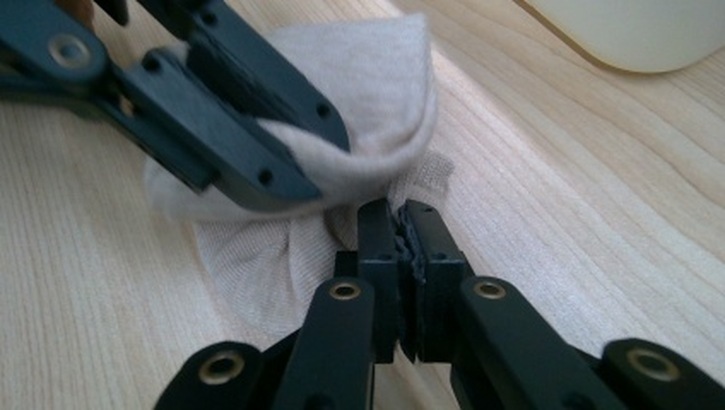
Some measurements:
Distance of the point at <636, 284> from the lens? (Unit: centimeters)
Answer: The depth is 10.6 cm.
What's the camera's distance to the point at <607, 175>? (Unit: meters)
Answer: The camera is 0.120 m from the point at <607, 175>.
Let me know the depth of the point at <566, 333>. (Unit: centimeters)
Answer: Close to 10.2 cm.
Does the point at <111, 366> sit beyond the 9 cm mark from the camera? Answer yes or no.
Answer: yes
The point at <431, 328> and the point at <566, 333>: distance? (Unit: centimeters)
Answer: roughly 5.6 cm
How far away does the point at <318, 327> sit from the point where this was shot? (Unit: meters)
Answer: Estimated at 0.055 m.
